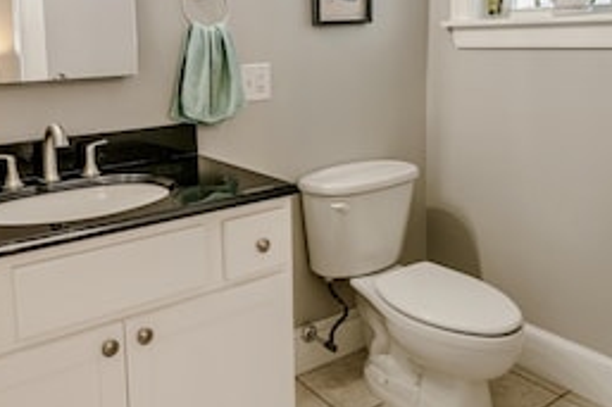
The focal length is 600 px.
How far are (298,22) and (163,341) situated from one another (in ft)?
3.85

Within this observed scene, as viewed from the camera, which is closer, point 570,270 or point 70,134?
point 70,134

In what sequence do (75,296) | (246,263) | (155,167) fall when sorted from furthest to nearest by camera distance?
(155,167) → (246,263) → (75,296)

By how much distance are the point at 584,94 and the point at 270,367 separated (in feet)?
4.32

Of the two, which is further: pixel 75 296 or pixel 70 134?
pixel 70 134

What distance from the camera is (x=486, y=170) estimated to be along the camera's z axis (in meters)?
2.35

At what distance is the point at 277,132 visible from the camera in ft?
6.77

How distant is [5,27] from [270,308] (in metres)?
0.98

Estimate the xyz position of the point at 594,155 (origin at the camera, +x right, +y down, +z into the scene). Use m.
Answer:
(0.93, -0.17, 2.02)

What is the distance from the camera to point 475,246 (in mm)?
2471

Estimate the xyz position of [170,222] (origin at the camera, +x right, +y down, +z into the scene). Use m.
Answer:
(-0.30, 0.03, 1.31)

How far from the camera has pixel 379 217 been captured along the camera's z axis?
2.15m

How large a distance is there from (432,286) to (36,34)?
1.42 m

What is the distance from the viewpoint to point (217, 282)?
144cm

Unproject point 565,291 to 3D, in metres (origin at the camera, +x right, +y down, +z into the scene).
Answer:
(0.89, 0.28, 2.23)

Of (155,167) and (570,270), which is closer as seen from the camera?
(155,167)

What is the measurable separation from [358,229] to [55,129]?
105cm

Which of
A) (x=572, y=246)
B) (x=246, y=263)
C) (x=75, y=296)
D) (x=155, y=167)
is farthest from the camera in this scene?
(x=572, y=246)

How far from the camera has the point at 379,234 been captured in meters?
2.17

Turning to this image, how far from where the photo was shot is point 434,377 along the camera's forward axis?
6.79 ft

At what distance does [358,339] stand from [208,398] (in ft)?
3.58

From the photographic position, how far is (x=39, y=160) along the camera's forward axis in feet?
5.20

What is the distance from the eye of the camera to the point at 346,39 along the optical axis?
2.17m
